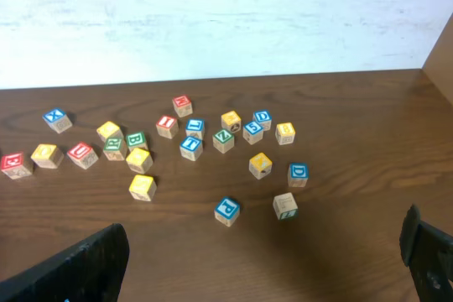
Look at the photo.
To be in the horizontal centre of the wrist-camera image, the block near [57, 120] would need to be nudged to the right.
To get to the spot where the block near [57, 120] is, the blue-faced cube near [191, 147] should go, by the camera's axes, 257 mm left, 50 mm up and 15 mm forward.
